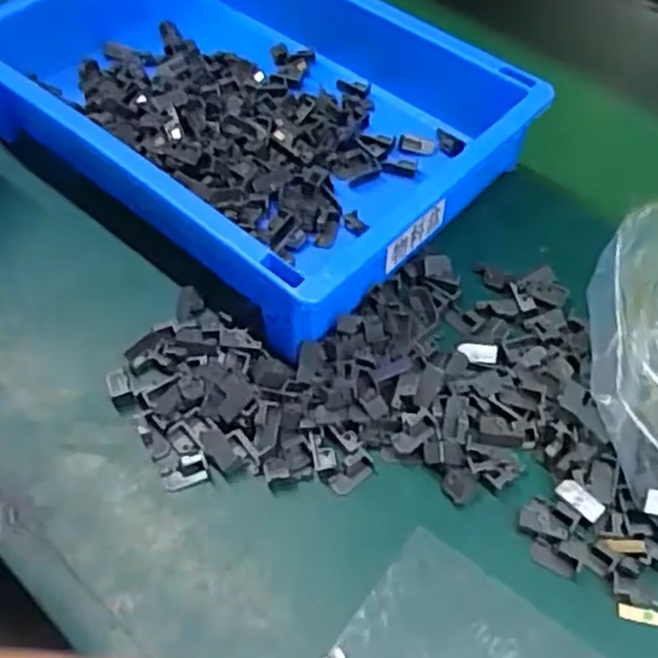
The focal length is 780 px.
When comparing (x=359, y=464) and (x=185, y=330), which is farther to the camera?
(x=185, y=330)

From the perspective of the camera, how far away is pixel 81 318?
43.7 centimetres

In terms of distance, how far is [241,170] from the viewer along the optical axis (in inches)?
18.07

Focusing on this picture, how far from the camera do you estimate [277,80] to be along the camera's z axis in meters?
0.514

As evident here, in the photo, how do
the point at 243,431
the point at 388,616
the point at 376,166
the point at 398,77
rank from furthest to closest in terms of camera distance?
the point at 398,77, the point at 376,166, the point at 243,431, the point at 388,616

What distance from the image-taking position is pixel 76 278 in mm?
456

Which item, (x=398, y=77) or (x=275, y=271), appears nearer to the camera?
(x=275, y=271)

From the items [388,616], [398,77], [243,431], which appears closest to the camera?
[388,616]

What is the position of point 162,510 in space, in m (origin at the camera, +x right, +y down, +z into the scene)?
(-0.076, 0.082, 0.366)

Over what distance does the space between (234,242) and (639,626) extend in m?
0.244

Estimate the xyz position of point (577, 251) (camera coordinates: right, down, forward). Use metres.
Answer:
(0.146, -0.046, 0.451)

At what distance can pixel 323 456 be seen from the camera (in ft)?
1.232

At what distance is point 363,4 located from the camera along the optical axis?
0.494 meters

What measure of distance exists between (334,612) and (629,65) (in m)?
0.567

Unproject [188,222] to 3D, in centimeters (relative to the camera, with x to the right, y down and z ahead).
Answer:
(-6.9, -5.3, 38.5)

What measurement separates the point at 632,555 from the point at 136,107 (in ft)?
1.242

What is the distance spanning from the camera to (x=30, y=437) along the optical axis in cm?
39.2

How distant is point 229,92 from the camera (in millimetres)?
494

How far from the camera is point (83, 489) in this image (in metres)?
0.370

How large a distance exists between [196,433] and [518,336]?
0.573 ft

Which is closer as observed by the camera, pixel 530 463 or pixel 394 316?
pixel 530 463

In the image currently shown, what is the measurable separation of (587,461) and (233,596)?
0.171 m

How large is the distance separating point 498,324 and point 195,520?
18.5cm
